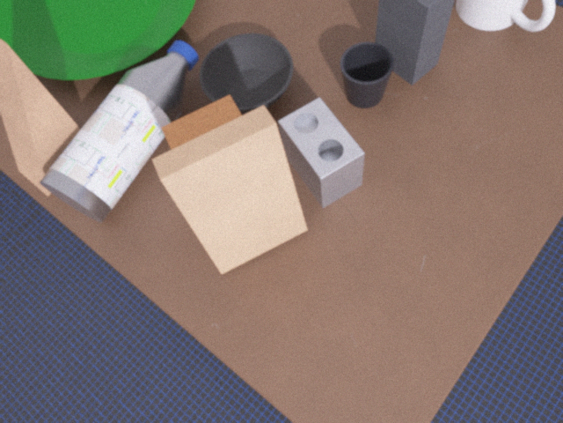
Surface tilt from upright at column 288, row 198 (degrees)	12
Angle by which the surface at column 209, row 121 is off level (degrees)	0
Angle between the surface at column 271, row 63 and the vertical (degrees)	43
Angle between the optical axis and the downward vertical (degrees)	24
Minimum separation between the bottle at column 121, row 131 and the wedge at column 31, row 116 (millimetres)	8
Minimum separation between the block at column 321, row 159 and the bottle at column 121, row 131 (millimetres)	111
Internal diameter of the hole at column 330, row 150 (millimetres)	22
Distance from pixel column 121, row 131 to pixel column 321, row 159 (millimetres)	187
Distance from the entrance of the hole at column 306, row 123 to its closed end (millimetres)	10
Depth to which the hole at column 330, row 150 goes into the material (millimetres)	20
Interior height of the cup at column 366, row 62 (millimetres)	43
